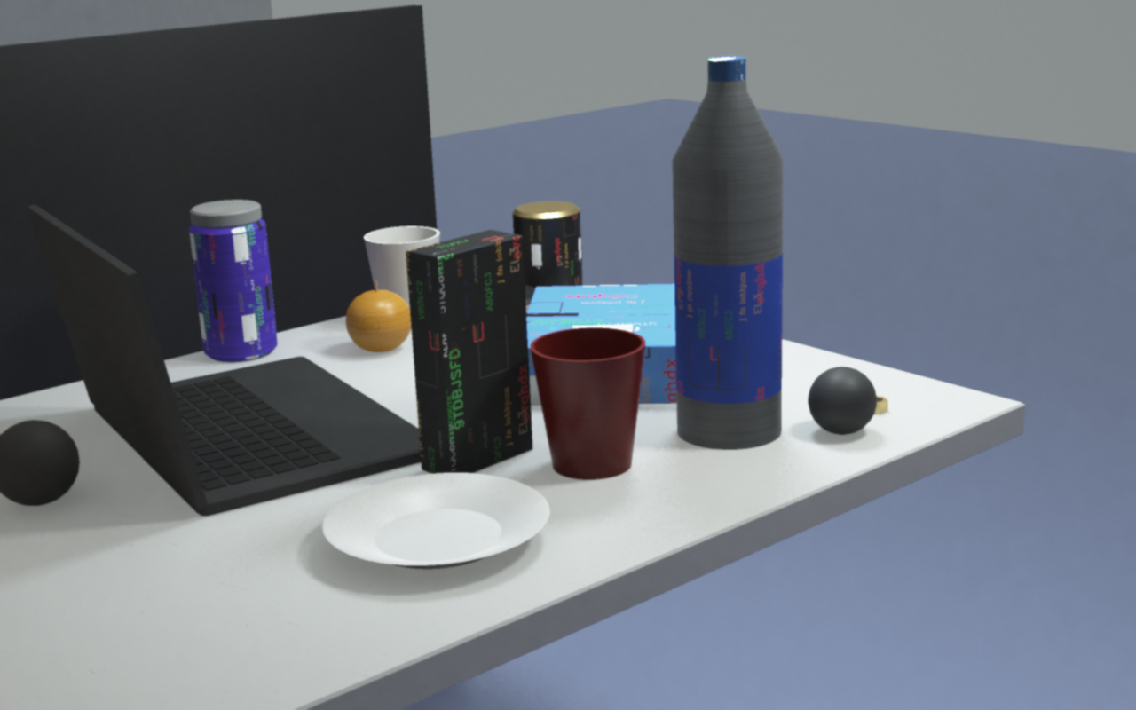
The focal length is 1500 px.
depth reading for the point at (1003, 390) = 3.22 m
d(the ball seen at (36, 462), the can seen at (550, 242)) = 0.64 m
depth of the ball seen at (36, 462) = 1.13 m
the plate seen at (436, 519)-to-point at (1035, 479) depth gap = 1.65 m
